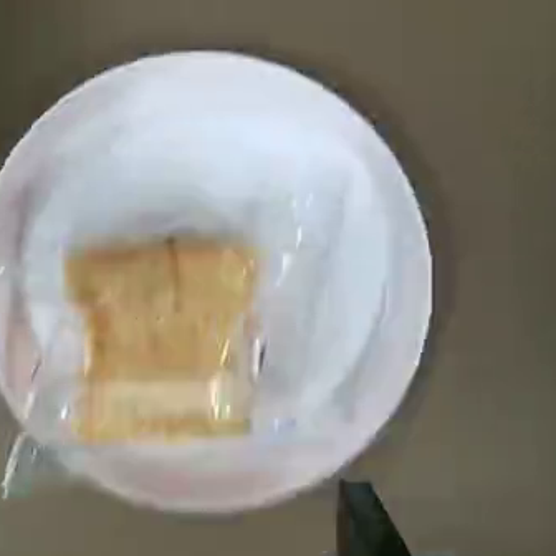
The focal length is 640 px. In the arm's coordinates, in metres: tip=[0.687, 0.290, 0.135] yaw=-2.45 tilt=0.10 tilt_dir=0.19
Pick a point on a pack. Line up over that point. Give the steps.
Pack: at (156, 333)
Where the gripper would land: (198, 370)
Offset right in the image ≈ -0.017 m
Offset up in the image ≈ 0.017 m
Image right, in the arm's axes = (cos(yaw), sin(yaw)) = (cos(-2.45), sin(-2.45)) = (-0.770, -0.638)
Image up, in the arm's axes = (-sin(yaw), cos(yaw)) = (0.638, -0.770)
Move = offset right * image right + offset up * image up = -0.017 * (-0.770, -0.638) + 0.017 * (0.638, -0.770) = (0.024, -0.002) m
Goal = tip + move = (0.687, 0.290) + (0.024, -0.002) = (0.711, 0.288) m
Distance to move = sqrt(0.024^2 + (-0.002)^2) = 0.024 m
Lined up already (within 0.02 m)? 0.024 >= 0.02, so no
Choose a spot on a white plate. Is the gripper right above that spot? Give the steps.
White plate: at (356, 194)
Where the gripper would land: (198, 370)
Offset right in the image ≈ 0.066 m
Offset up in the image ≈ 0.075 m
Image right, in the arm's axes = (cos(yaw), sin(yaw)) = (cos(-2.45), sin(-2.45)) = (-0.770, -0.638)
Image up, in the arm's axes = (-sin(yaw), cos(yaw)) = (0.638, -0.770)
Move = offset right * image right + offset up * image up = 0.066 * (-0.770, -0.638) + 0.075 * (0.638, -0.770) = (-0.003, -0.100) m
Goal = tip + move = (0.687, 0.290) + (-0.003, -0.100) = (0.684, 0.190) m
Distance to move = sqrt((-0.003)^2 + (-0.100)^2) = 0.100 m
Lined up (within 0.02 m)? 0.100 >= 0.02, so no
